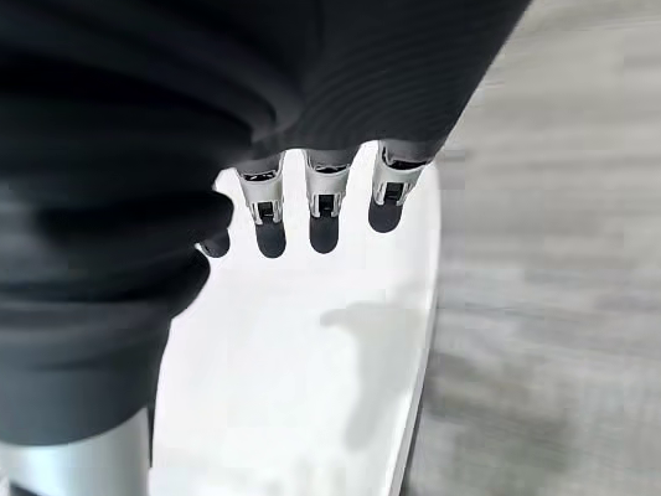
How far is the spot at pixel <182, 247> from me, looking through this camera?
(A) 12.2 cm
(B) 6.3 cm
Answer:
(B)
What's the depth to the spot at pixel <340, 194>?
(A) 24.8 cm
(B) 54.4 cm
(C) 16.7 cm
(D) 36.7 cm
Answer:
(C)
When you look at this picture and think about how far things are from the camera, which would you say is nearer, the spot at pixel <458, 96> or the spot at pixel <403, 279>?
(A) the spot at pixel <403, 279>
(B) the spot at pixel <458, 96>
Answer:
(B)
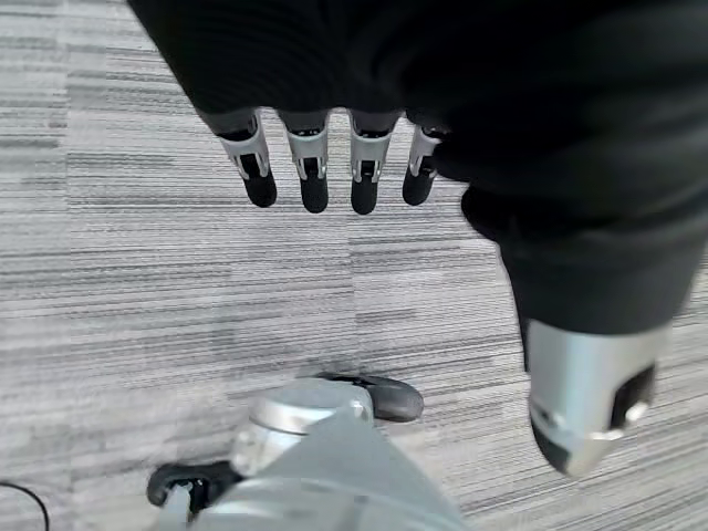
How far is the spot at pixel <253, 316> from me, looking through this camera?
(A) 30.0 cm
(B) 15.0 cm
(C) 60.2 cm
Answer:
(C)
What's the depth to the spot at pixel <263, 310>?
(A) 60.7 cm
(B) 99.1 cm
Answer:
(A)
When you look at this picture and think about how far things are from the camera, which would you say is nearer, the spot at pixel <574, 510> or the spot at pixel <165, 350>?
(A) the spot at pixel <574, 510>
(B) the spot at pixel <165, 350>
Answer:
(B)
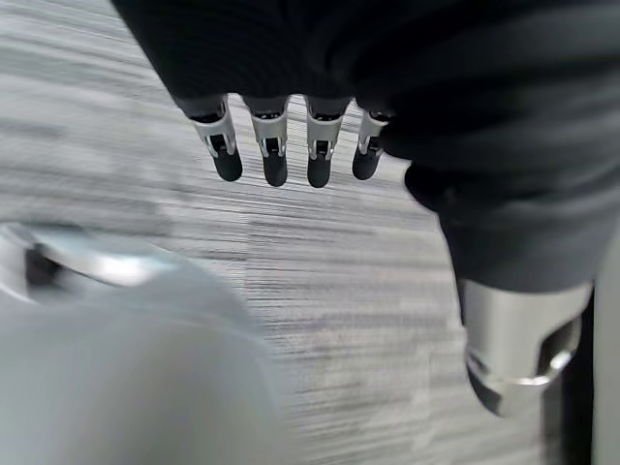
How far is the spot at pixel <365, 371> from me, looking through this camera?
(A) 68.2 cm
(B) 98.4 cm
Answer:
(A)
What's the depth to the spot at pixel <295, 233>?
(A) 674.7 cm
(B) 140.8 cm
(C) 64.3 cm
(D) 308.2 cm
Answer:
(C)
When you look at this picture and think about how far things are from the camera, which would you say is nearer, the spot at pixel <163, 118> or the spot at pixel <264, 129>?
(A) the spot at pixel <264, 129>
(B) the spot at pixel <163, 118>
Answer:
(A)
